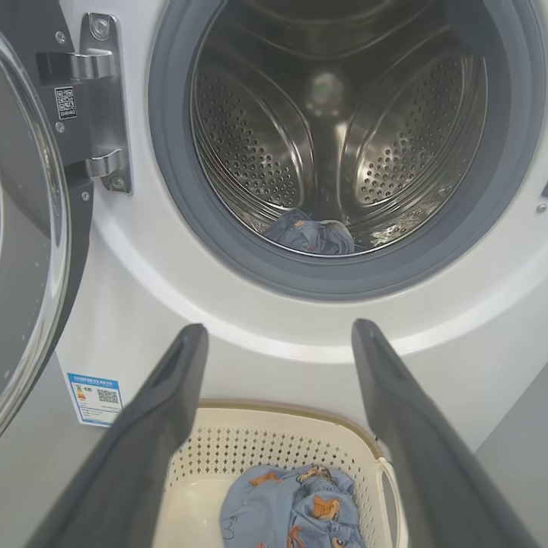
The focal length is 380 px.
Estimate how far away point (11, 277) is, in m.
0.199
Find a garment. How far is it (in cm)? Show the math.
Position in the image: (288, 507)
Endpoints: (222, 506), (355, 506)
Apparent size = 355 - 222 = 133 px
Actual size ≈ 16.1 cm
Depth = focal length × actual size / apparent size = 380 × 16.1 / 133 = 46.0 cm
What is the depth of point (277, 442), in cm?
49.3
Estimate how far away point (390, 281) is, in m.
0.392
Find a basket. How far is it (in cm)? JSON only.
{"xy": [247, 434], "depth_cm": 48.7}
